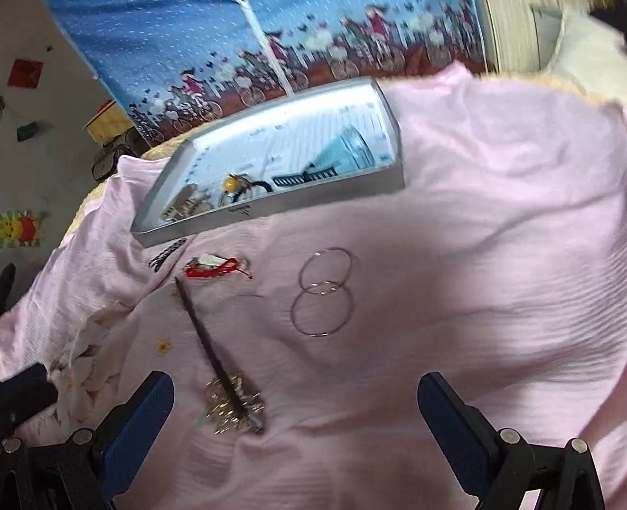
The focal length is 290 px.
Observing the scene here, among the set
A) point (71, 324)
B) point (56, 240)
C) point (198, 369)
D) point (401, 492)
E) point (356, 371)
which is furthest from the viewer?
point (56, 240)

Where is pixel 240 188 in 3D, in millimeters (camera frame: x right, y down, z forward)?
(-87, -82, 342)

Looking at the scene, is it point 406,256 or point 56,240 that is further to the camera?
point 56,240

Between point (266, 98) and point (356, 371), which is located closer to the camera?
point (356, 371)

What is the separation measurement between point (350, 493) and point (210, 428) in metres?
0.093

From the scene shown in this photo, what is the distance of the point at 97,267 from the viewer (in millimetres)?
340

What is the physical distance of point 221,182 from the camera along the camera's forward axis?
0.379m

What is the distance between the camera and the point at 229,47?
839 millimetres

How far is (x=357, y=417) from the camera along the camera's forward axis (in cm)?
13.3

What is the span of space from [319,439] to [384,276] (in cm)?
11.5

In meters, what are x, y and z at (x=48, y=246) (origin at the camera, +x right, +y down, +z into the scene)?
(-1.918, -0.141, 1.480)

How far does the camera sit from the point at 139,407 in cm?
6.9

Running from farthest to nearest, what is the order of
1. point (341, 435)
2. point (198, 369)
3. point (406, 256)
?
point (406, 256) → point (198, 369) → point (341, 435)

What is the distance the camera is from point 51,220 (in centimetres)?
151.4

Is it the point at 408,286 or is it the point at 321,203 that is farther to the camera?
the point at 321,203

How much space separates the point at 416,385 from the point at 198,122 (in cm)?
128.9

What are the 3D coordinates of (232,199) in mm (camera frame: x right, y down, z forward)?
(-96, -69, 339)

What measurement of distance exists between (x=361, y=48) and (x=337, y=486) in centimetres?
110.2

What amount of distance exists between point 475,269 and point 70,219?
2.520 m

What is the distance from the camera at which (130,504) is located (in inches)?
4.52

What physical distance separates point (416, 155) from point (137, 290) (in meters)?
0.349

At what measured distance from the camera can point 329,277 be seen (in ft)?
0.708

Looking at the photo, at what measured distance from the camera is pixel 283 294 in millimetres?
221
